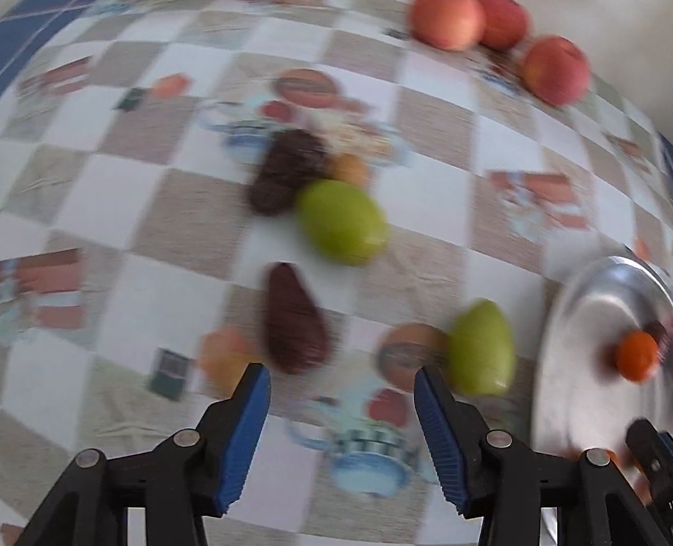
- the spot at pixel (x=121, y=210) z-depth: 18.5 centimeters
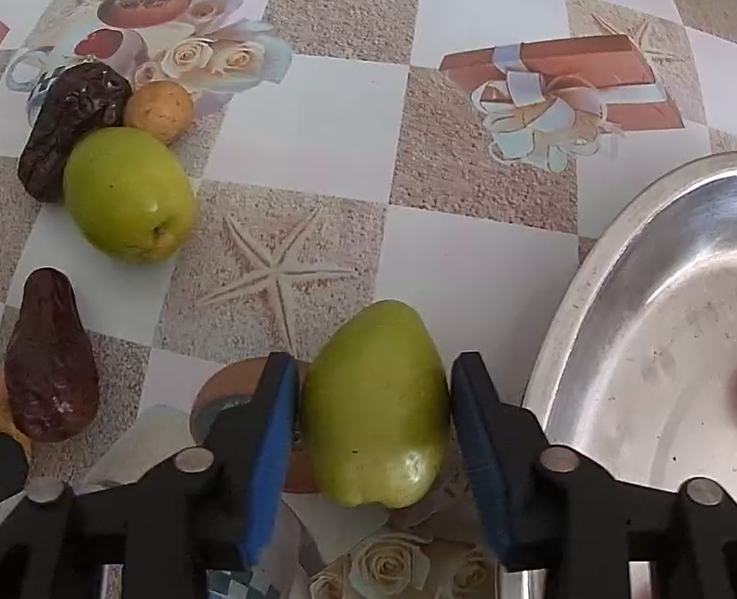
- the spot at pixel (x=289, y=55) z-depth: 18.1 centimeters
